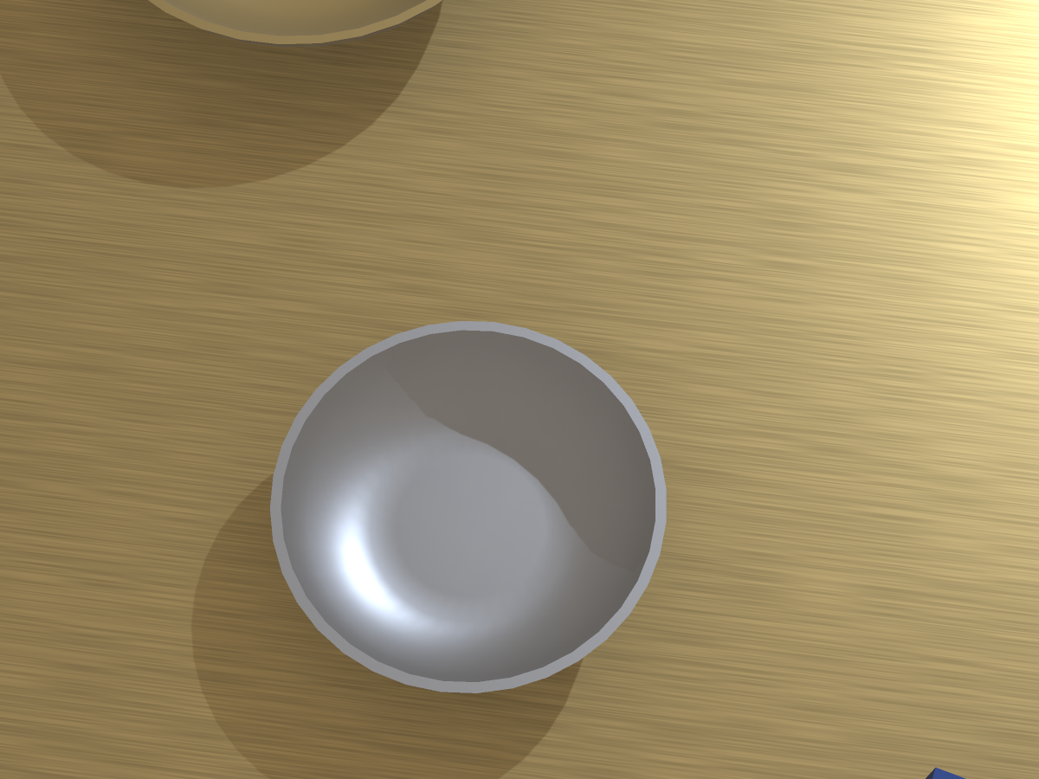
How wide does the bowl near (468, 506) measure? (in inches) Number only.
4.3
